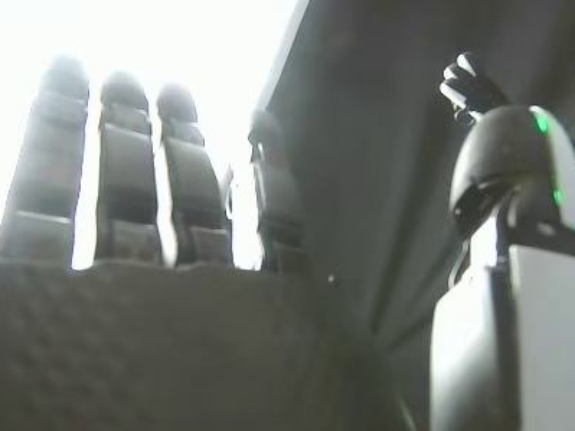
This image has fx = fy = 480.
Pixel x=371, y=77 is at a depth of 1.158 m.
The distance between the lens and pixel x=551, y=12 is 0.999 m.
The distance from the camera to pixel x=500, y=19 is 1.049 m.
The distance from the camera to pixel x=355, y=49 exceeds that to pixel x=3, y=56 by 0.640 m.
From where the picture was taken, pixel x=538, y=56 is about 1.046 m away.
Pixel x=288, y=12 sits 0.666 m from the camera.
